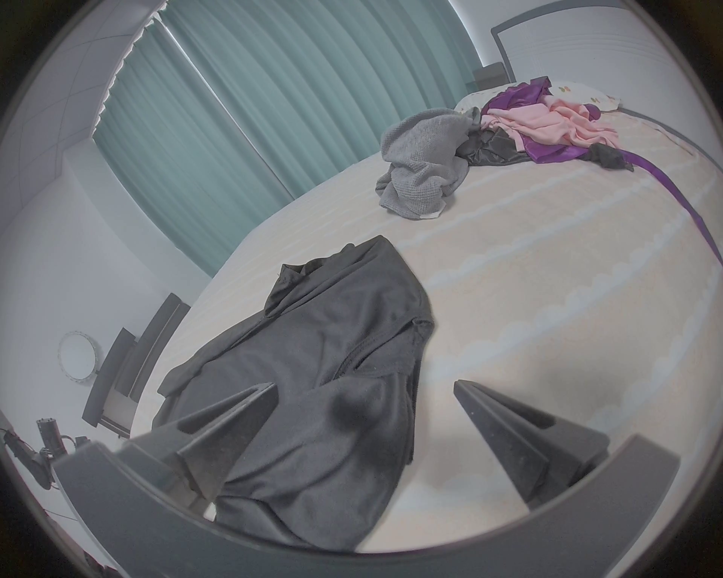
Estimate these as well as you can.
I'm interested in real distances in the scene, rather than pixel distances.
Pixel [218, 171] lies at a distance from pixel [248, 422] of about 197.2 centimetres.
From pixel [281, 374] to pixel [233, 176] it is 180.9 centimetres.
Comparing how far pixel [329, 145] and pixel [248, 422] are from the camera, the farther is pixel [329, 145].
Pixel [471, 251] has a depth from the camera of 17.1 centimetres.
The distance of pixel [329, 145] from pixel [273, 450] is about 157.5 centimetres.
